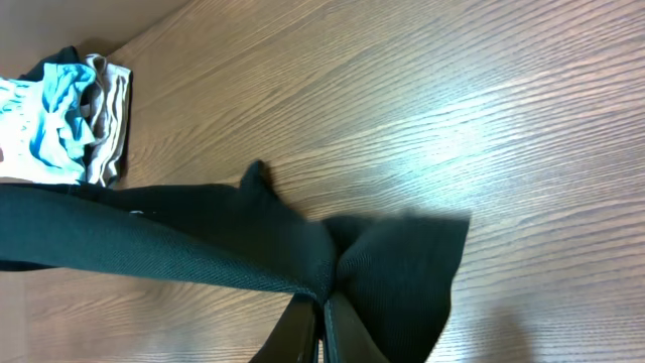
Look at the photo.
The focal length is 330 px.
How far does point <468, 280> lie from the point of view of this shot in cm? roughly 40.9 centimetres
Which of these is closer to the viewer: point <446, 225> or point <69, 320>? point <446, 225>
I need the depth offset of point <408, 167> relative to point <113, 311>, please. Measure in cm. roughly -24.6 centimetres
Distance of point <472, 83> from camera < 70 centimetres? yes
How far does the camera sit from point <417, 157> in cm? roughly 44.5 centimetres
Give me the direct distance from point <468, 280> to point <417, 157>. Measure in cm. roughly 17.0 centimetres
